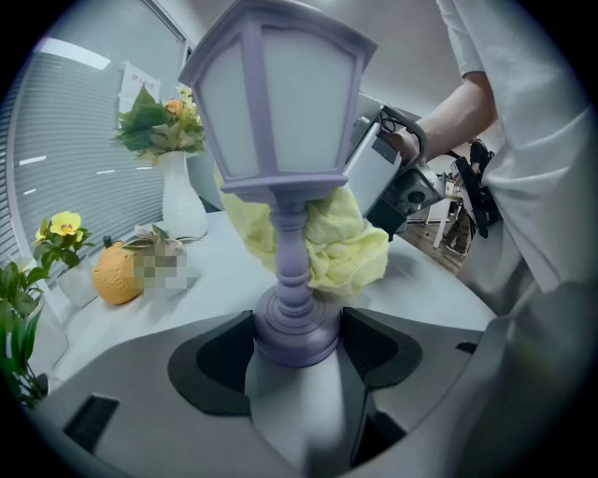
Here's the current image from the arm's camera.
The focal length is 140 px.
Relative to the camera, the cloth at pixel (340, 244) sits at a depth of 7.5 cm.
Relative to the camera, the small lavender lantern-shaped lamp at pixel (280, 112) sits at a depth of 3.0 cm.
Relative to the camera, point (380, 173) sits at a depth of 7.6 cm.
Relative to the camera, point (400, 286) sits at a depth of 14.3 cm.
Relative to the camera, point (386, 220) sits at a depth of 14.5 cm.
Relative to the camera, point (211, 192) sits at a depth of 173.7 cm.
